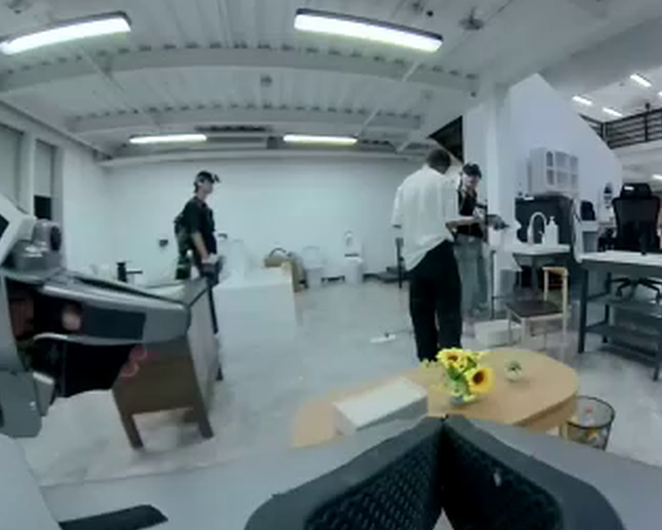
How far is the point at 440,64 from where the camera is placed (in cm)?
311.8

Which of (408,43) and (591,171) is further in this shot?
(591,171)

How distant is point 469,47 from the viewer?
2686 mm

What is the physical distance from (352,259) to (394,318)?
9.031 ft

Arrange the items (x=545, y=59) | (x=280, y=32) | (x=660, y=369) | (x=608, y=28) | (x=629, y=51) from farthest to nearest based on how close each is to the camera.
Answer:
(x=629, y=51) > (x=280, y=32) > (x=545, y=59) > (x=608, y=28) > (x=660, y=369)

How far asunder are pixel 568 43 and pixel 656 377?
9.127ft

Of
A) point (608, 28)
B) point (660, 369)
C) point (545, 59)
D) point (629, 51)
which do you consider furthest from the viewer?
point (629, 51)

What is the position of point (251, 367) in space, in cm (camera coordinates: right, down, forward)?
(-66.8, 80.9, 261.9)

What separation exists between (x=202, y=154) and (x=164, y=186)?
0.91 meters

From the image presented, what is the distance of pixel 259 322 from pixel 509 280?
8.633 ft

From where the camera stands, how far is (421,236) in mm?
1870

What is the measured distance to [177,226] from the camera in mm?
3420

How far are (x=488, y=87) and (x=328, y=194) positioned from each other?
3647mm

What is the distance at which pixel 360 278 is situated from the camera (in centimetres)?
616.7

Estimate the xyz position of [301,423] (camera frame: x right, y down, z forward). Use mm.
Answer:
(-110, 477, 945)

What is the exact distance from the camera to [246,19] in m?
2.54

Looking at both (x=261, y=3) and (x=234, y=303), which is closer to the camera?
(x=261, y=3)

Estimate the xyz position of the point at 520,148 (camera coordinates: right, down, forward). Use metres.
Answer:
(2.590, -1.726, 3.800)

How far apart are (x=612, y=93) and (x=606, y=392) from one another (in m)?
6.62

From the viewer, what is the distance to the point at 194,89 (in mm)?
3956

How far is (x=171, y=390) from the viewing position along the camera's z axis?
1.61m

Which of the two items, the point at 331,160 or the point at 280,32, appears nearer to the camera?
the point at 280,32

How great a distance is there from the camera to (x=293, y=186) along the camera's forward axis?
6079 millimetres
